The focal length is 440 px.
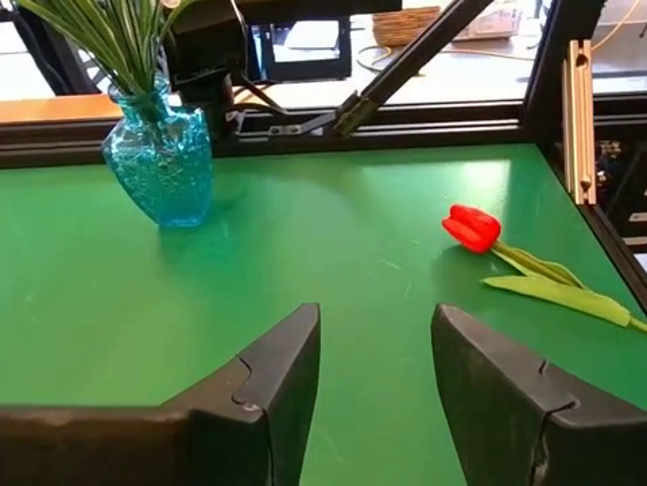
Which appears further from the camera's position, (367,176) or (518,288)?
(367,176)

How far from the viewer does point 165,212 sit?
1.308ft

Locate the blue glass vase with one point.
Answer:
(166,170)

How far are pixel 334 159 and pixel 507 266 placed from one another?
0.222 m

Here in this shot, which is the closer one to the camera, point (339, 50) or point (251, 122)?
point (251, 122)

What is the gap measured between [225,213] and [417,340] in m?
0.225

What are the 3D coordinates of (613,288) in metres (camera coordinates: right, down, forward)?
(0.230, 0.036, 0.335)

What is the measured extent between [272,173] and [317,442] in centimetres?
29.4

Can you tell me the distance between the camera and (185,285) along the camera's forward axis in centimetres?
36.7

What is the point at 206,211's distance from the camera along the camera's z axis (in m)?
0.428

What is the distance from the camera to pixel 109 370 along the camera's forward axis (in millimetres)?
312

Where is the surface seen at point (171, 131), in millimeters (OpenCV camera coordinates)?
(-123, -91, 360)

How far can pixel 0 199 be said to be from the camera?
47.3cm

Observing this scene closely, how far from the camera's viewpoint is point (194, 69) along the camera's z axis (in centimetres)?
43.2

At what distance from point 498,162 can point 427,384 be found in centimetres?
28.2

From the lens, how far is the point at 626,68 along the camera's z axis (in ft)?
8.645

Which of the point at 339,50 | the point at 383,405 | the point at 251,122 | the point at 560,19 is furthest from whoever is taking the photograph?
the point at 339,50

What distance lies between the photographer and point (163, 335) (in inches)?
13.06
